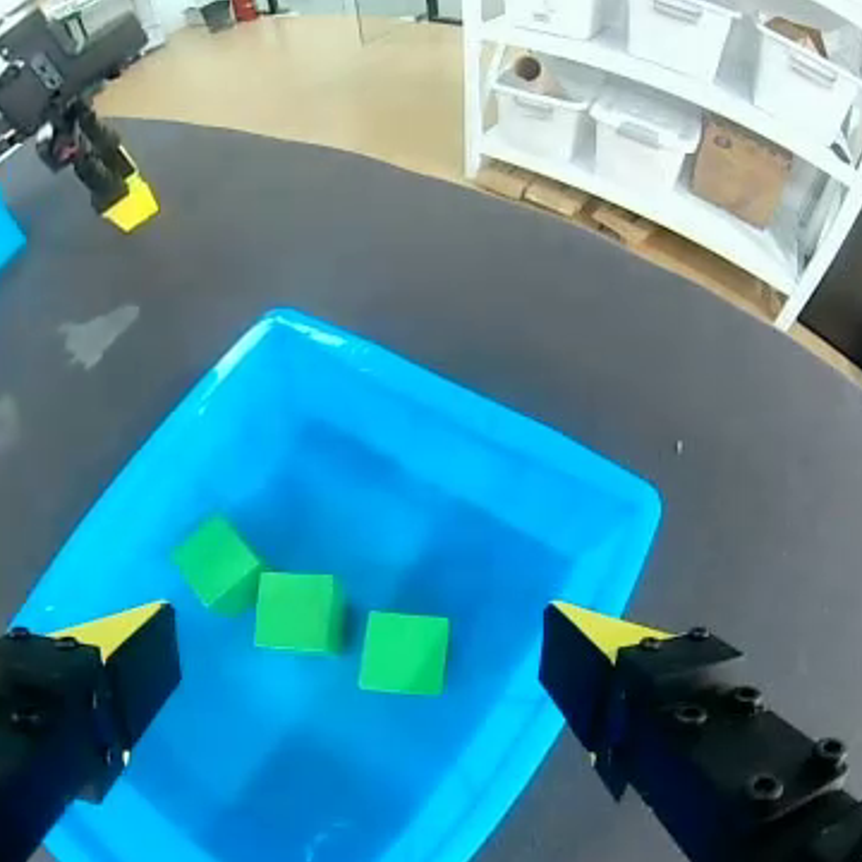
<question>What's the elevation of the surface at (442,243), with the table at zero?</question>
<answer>approximately 0.0 centimeters</answer>
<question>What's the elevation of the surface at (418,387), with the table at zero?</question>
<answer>approximately 7.1 centimeters</answer>
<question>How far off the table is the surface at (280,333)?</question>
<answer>approximately 7.0 centimeters</answer>
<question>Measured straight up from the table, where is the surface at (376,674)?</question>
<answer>approximately 3.8 centimeters</answer>
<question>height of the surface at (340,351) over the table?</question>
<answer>approximately 7.1 centimeters</answer>
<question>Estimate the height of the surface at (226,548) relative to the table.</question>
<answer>approximately 3.8 centimeters</answer>
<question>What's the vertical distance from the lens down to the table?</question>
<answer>approximately 22.2 centimeters</answer>
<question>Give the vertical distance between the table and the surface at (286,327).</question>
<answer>approximately 7.3 centimeters</answer>
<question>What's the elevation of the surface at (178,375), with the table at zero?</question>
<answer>approximately 0.0 centimeters</answer>
